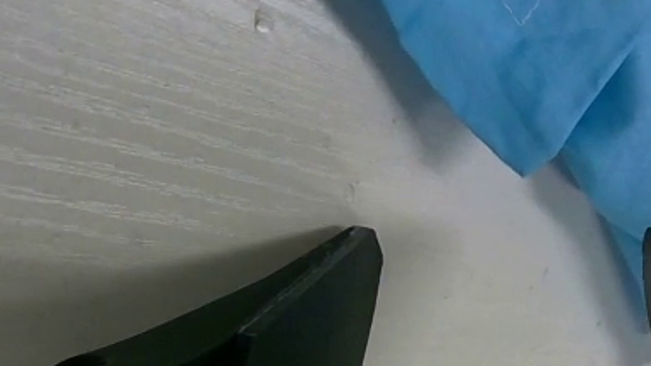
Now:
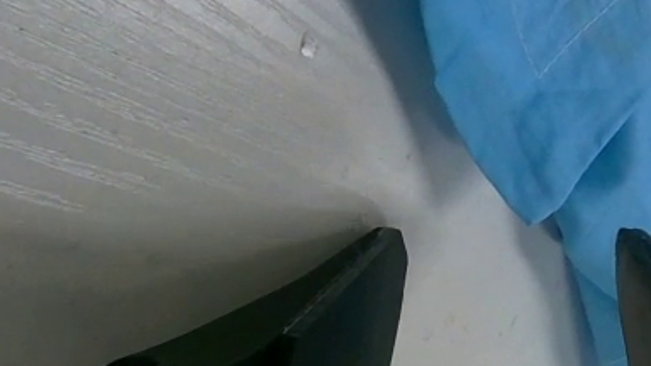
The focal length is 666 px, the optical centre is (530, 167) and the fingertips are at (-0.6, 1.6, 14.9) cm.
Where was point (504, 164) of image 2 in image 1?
[490, 117]
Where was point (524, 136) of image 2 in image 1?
[511, 86]
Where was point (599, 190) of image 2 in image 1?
[606, 134]
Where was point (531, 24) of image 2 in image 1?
out of view
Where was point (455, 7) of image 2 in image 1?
out of view
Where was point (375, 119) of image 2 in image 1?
[350, 87]
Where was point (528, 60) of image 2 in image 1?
[506, 8]
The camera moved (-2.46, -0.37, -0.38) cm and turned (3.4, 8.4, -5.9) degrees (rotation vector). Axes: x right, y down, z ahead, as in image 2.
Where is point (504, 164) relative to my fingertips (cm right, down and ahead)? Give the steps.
Same point in image 1: (490, 117)
Lens distortion: small
Corrected for the turn = (490, 117) rotated by (-3.4, -8.4, 5.9) degrees = (394, 147)
Disparity in x = 394 - 504 = -110 px
Pixels from centre = 394 - 530 = -136 px
Depth = (focal length × move right - pixels from centre × move ahead) / disparity = (666 × (-2.46) - (-136) × (-0.38)) / (-110) = (-1638.36 - 51.68) / (-110) = -1690.04 / (-110) = 15.4 cm
Right of the camera = (x - centre x) × depth / focal length = (504 - 530) × 15.4 / 666 = -0.6 cm
Down from the camera = (y - centre y) × depth / focal length = (164 - 167) × 15.4 / 666 = -0.1 cm
Offset = (right, down, depth) - fingertips = (-0.6, -0.1, 15.4) - (-0.6, 1.6, 14.9) = (0.0, -1.7, 0.5) cm
Would closing now pinch that exact spot? no
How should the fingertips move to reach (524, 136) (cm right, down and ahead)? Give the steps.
Same point in image 1: (511, 86)
Lens distortion: small
Corrected for the turn = (511, 86) rotated by (-3.4, -8.4, 5.9) degrees = (419, 118)
Disparity in x = 419 - 524 = -105 px
Pixels from centre = 419 - 530 = -111 px
Depth = (focal length × move right - pixels from centre × move ahead) / disparity = (666 × (-2.46) - (-111) × (-0.38)) / (-105) = (-1638.36 - 42.18) / (-105) = -1680.54 / (-105) = 16.0 cm
Right of the camera = (x - centre x) × depth / focal length = (524 - 530) × 16.0 / 666 = -0.1 cm
Down from the camera = (y - centre y) × depth / focal length = (136 - 167) × 16.0 / 666 = -0.7 cm
Offset = (right, down, depth) - fingertips = (-0.1, -0.7, 16.0) - (-0.6, 1.6, 14.9) = (0.5, -2.3, 1.1) cm
Would closing now pinch that exact spot? no
